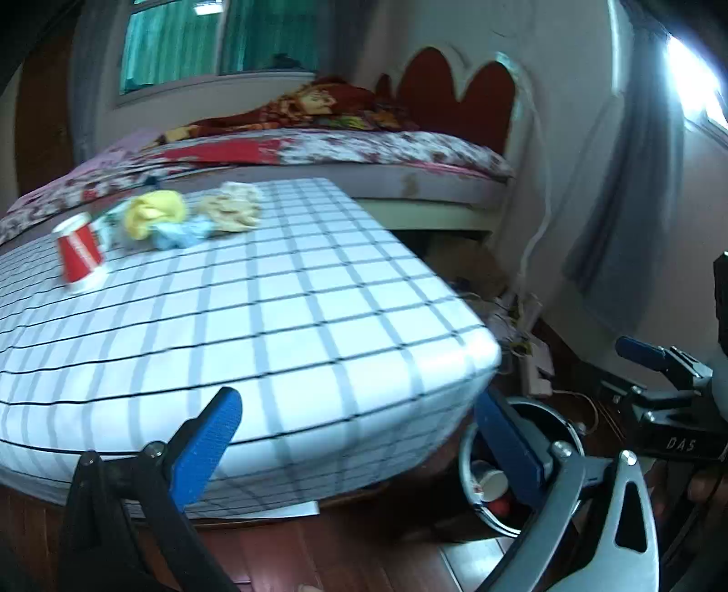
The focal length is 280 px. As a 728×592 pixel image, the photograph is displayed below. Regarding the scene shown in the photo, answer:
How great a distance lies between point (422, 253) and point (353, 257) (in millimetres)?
836

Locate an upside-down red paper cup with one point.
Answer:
(79, 253)

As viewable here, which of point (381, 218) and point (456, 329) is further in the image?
point (381, 218)

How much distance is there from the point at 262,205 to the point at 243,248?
15.6 centimetres

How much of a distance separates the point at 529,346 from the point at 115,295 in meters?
1.003

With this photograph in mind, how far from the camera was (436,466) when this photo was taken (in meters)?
0.519

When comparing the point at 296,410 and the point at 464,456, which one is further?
the point at 464,456

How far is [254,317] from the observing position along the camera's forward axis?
20.3cm

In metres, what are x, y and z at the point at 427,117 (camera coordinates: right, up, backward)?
(0.375, 0.991, -1.151)

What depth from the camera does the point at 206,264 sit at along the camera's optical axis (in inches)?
10.21

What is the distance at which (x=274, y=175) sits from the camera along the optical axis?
0.577 meters

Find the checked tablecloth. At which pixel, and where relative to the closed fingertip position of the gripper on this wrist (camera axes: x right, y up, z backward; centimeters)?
(296, 318), offset (-4.3, 2.8, -7.4)

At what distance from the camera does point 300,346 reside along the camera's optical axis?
18.3cm

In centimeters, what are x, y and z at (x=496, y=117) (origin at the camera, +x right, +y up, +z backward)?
(54.4, 74.0, -77.8)

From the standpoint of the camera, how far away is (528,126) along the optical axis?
27.03 inches

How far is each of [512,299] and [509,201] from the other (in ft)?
1.237

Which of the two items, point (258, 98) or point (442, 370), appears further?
point (258, 98)

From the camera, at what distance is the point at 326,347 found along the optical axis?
0.605 feet

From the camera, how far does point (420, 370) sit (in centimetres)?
17.8
